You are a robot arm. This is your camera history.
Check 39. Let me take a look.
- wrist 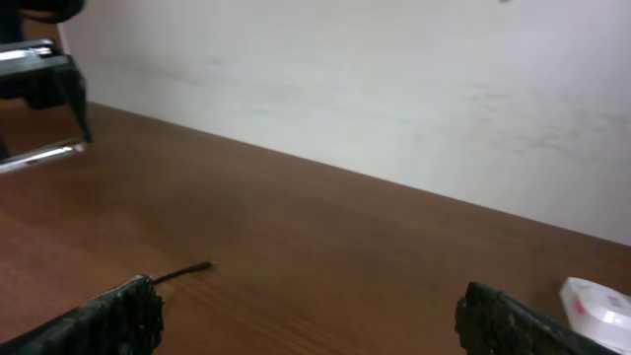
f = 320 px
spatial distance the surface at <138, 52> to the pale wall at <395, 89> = 25.1 inches
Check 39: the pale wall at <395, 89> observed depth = 22.5 inches
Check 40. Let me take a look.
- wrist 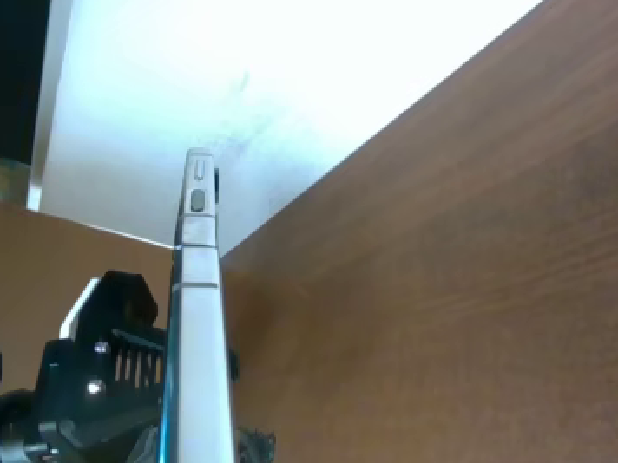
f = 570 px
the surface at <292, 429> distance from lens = 25.3 inches
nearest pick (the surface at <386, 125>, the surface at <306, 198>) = the surface at <386, 125>
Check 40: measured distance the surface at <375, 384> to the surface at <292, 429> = 6.2 inches
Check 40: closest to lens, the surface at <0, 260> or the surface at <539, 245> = the surface at <539, 245>
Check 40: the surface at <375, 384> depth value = 21.1 inches
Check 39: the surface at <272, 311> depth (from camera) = 12.7 inches
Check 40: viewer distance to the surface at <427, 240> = 21.1 inches
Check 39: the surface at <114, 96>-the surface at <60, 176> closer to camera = the surface at <60, 176>
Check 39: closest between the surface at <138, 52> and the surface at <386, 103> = the surface at <386, 103>
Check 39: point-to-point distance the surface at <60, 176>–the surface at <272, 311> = 17.7 inches
